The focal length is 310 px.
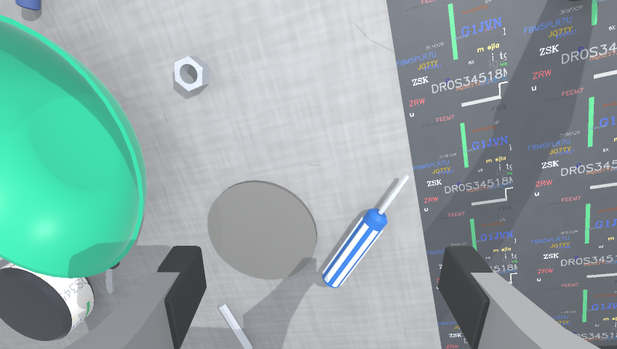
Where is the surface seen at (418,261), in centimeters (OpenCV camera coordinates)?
(8.3, 6.5, 23.7)

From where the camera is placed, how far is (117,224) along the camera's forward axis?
249 millimetres

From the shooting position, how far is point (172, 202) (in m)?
0.257

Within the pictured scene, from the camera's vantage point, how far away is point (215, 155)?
23.4 cm

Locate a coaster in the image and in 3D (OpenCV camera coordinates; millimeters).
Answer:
[263,230], at (-36, 44, 246)

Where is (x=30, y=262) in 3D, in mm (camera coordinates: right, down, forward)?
(-217, 68, 245)

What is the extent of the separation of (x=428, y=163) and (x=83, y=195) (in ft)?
2.710

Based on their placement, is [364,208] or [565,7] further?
[565,7]

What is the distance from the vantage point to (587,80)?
75.5cm

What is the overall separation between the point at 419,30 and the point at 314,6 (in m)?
0.700

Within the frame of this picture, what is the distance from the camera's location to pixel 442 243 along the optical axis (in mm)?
978

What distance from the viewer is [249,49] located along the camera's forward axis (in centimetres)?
20.2

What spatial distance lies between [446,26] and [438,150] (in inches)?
12.45

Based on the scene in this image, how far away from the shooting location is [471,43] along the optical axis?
769 mm

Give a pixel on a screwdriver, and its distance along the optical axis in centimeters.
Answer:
(358, 242), 22.1 centimeters

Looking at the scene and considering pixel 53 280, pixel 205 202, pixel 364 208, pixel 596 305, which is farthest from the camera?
pixel 596 305

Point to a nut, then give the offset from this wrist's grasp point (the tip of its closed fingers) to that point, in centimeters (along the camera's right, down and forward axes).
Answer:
(184, 75), offset (-8.8, -10.2, 9.2)

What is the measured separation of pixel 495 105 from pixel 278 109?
0.792 m

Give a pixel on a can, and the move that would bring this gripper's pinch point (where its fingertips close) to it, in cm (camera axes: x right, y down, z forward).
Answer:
(43, 302), offset (-24.0, 7.8, 16.0)

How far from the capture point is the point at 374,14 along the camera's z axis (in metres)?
0.182

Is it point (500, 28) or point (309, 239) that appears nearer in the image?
point (309, 239)

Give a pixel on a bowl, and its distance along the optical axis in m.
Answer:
(63, 162), 0.256 m
